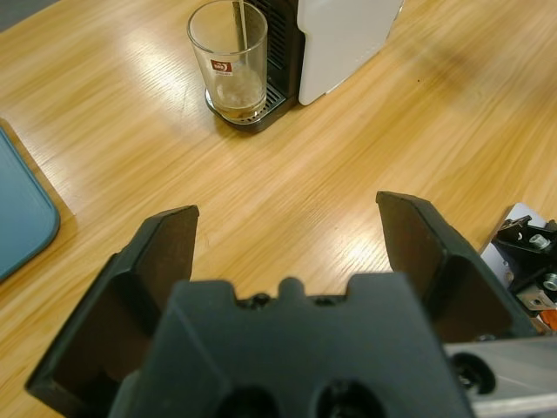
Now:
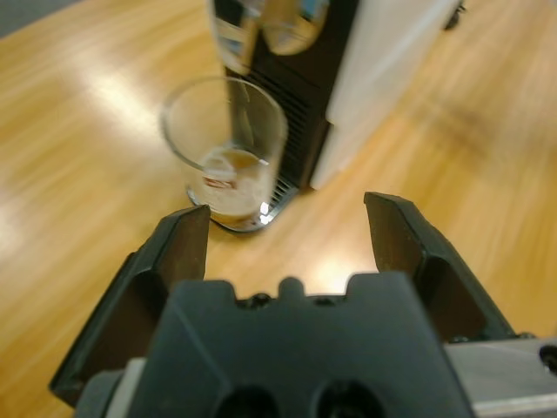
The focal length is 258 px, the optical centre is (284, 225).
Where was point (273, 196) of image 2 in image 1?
[266, 100]
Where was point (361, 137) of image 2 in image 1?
[344, 63]
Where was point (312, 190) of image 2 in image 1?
[300, 105]
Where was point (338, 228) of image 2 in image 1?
[319, 136]
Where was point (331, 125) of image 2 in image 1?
[304, 35]
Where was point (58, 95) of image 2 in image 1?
[119, 32]
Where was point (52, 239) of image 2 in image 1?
[115, 127]
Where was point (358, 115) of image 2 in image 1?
[327, 32]
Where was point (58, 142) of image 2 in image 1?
[119, 64]
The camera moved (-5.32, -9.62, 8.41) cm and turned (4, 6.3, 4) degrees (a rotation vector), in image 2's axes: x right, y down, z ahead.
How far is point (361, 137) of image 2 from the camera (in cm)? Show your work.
Same point in image 1: (344, 63)
Lens distortion: small
With the camera's turn undone = (344, 63) rotated by (-4, -6.3, -4) degrees = (303, 87)
Shift in x = 303 - 361 = -58 px
Pixels from centre = 303 - 284 = 19 px
Depth = (focal length * move right - pixels from centre * move ahead) / shift = (258 * (-5.32) - 19 * 8.41) / (-58) = (-1372.56 - 159.79) / (-58) = -1532.35 / (-58) = 26.4 cm
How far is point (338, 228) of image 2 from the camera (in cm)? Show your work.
Same point in image 1: (319, 136)
Lens distortion: small
With the camera's turn undone = (319, 136) rotated by (-4, -6.3, -4) degrees = (285, 155)
Shift in y = 155 - 228 = -73 px
Pixels from centre = 155 - 225 = -70 px
Depth = (focal length * move down - pixels from centre * move ahead) / shift = (258 * (-9.62) - (-70) * 8.41) / (-73) = (-2481.96 - (-588.7)) / (-73) = -1893.26 / (-73) = 25.9 cm
